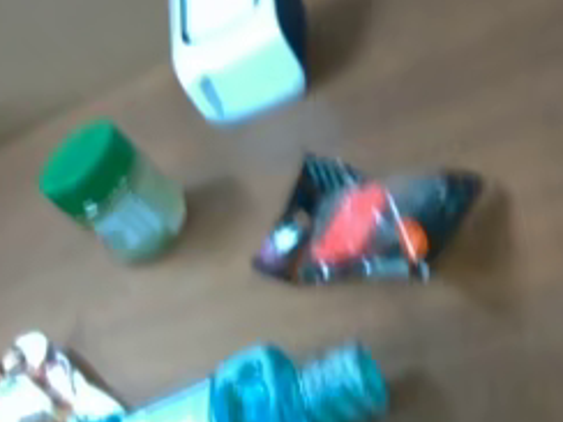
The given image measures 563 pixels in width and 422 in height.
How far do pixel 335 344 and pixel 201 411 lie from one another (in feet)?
0.249

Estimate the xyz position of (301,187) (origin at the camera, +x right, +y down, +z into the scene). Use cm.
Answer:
(1.2, -1.3, 43.9)

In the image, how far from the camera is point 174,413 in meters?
0.357

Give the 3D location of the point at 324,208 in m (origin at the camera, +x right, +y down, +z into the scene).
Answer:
(0.024, -0.001, 0.417)

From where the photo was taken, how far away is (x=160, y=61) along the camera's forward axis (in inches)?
29.71

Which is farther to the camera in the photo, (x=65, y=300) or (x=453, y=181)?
(x=65, y=300)

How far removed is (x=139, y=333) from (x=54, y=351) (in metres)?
0.059

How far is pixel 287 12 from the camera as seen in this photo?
0.546 meters

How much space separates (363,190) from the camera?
0.380 metres

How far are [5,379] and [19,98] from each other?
0.420 metres

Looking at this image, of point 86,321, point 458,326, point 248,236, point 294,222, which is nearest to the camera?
point 458,326

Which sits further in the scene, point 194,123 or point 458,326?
point 194,123

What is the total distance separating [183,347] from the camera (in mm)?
443

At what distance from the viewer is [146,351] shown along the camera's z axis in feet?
1.508

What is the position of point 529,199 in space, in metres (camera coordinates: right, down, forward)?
(0.122, -0.006, 0.366)

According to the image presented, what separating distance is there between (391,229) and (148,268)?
21.2cm

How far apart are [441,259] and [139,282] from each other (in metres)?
0.228

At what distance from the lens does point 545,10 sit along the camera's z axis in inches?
17.89

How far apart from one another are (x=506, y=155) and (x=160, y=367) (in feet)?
0.758

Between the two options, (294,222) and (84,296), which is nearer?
(294,222)

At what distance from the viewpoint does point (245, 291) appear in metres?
0.444

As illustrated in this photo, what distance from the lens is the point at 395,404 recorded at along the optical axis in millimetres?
334

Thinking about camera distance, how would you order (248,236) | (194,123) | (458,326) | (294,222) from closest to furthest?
(458,326)
(294,222)
(248,236)
(194,123)
